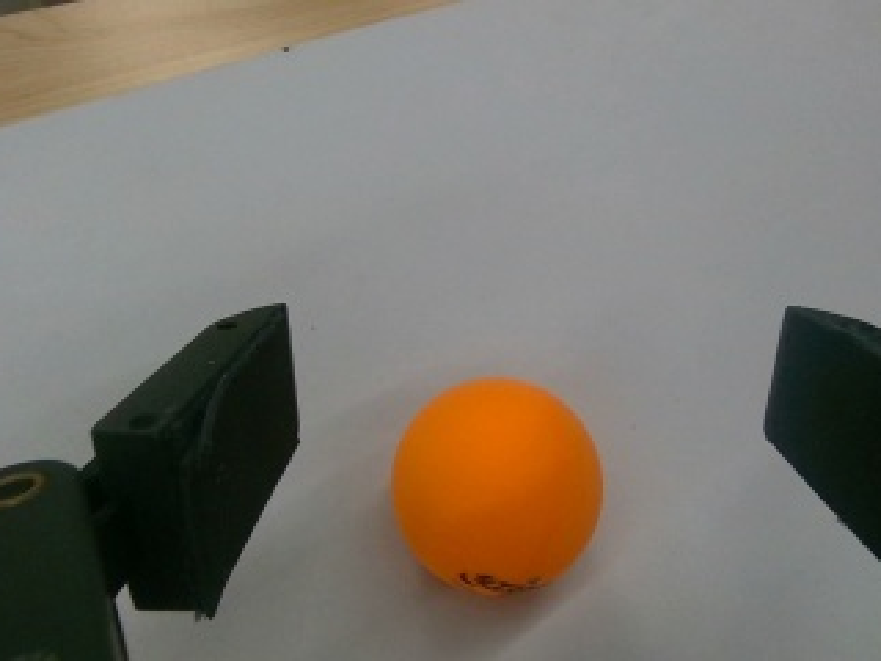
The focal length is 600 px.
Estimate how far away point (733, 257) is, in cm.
18.7
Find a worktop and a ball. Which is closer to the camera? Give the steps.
Worktop: at (656, 177), depth ≈ 20.4 cm
Ball: at (499, 486), depth ≈ 10.2 cm
Comparison: 10.2 < 20.4
Answer: ball
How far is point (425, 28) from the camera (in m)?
0.24
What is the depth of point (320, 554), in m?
0.12
